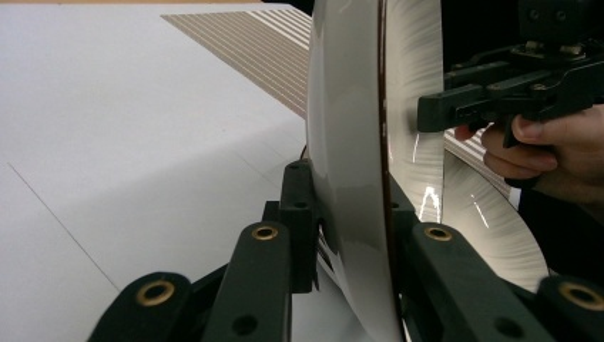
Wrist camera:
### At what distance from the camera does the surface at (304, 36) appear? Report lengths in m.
0.488 metres

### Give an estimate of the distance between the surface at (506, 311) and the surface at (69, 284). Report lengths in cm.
17.5 centimetres

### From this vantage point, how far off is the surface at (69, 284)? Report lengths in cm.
14.5 centimetres

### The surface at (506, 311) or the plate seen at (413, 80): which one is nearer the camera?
The surface at (506, 311)

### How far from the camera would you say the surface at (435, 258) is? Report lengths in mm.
62 millimetres

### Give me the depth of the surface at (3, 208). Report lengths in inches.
6.3 inches

